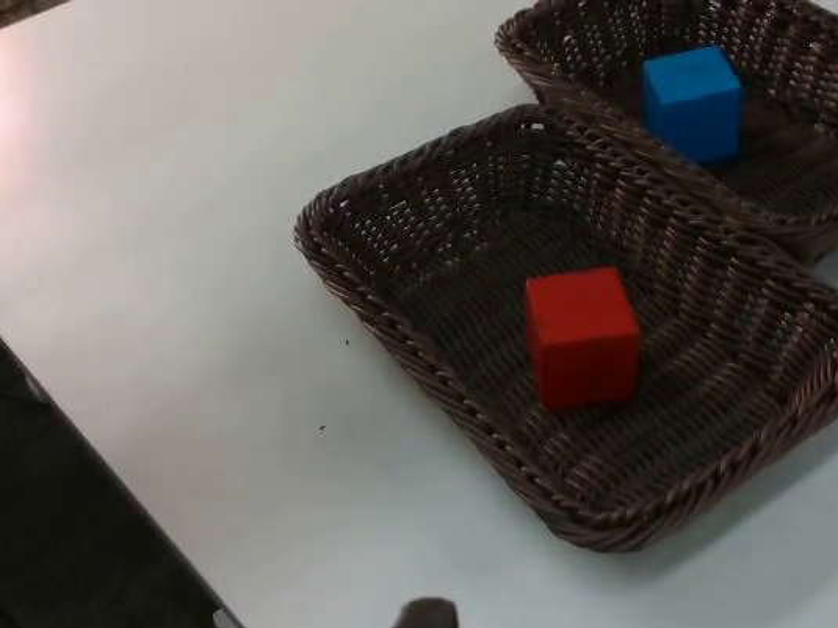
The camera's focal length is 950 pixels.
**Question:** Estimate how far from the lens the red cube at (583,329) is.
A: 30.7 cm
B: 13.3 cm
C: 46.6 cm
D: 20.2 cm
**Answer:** C

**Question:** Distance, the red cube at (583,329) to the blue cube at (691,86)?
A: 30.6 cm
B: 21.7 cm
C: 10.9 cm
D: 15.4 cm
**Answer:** B

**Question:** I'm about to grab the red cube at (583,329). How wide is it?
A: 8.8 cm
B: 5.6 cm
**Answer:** B

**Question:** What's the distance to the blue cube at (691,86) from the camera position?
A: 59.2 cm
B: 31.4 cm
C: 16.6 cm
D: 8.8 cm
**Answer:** A

